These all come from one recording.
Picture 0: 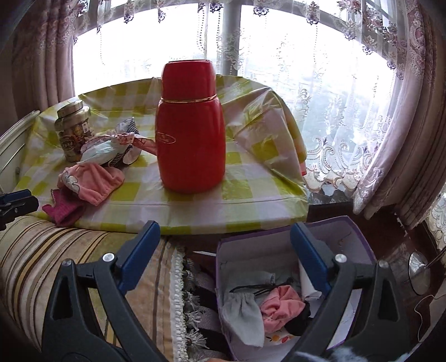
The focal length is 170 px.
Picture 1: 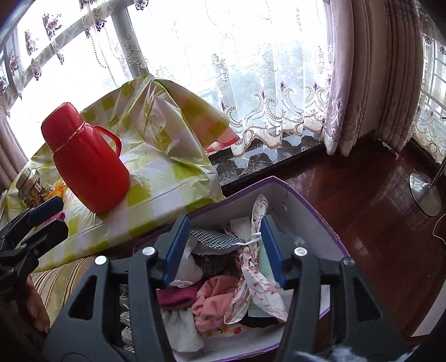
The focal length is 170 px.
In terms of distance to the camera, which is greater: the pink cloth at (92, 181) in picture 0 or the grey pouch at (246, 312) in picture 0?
The pink cloth
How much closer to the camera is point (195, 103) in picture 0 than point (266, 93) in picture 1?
0.551 m
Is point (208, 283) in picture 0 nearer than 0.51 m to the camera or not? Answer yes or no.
Yes
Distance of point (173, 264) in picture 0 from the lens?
0.211 m
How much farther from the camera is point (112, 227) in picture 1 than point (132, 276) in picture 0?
0.196 m
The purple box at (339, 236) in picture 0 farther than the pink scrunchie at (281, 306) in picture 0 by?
0.127 m
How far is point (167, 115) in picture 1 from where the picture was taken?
0.344 m
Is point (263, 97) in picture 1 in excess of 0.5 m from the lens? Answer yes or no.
Yes
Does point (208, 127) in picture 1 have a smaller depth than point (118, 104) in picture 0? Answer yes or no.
Yes
